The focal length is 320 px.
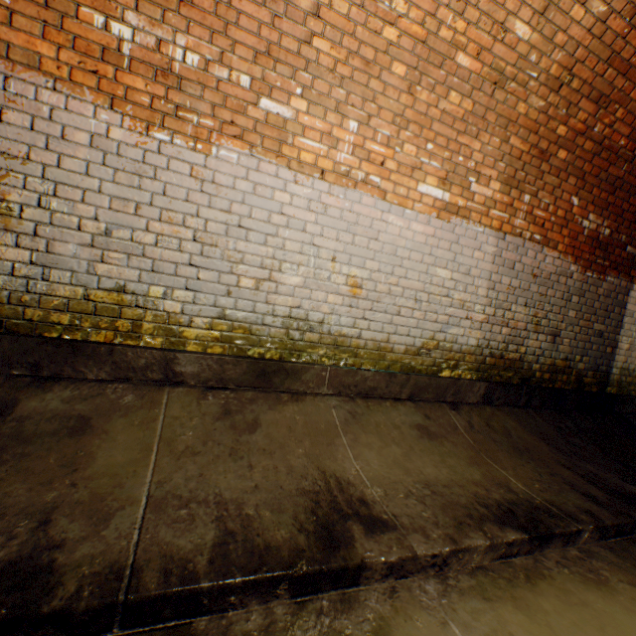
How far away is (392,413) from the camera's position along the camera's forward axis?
9.13ft

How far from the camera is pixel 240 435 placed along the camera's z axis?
2.10 meters

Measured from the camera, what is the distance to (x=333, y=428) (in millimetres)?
2426

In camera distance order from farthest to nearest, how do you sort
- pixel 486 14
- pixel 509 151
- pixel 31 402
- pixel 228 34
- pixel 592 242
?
pixel 592 242, pixel 509 151, pixel 486 14, pixel 228 34, pixel 31 402

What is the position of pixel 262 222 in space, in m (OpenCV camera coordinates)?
(-0.45, -0.77, 2.57)

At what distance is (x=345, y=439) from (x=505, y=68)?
362cm

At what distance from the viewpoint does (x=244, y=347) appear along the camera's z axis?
261cm

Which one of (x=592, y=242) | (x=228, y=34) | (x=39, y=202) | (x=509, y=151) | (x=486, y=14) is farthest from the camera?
(x=592, y=242)

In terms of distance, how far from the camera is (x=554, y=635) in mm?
1344

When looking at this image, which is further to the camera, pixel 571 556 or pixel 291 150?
pixel 291 150

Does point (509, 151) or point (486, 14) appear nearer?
point (486, 14)

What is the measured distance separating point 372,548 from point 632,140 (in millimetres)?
5115

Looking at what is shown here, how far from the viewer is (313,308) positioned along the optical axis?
2.79 m

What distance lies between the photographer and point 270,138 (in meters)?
2.51

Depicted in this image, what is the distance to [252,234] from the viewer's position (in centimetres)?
255

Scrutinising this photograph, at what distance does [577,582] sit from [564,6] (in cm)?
430

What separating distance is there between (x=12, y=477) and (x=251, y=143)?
249 centimetres

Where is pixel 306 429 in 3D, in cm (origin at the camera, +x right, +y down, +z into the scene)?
(-8, 82, 233)

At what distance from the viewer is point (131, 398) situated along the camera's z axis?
2070 millimetres

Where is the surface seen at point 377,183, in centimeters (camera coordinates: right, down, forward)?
(54, -122, 288)

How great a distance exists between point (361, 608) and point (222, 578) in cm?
59

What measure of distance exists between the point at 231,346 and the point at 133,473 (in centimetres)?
112

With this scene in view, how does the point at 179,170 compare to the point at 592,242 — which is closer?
the point at 179,170
